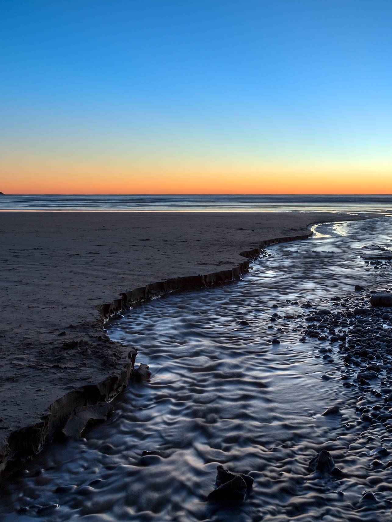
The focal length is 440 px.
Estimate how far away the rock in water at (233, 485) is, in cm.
321.1
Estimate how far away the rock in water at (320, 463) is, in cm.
352.1
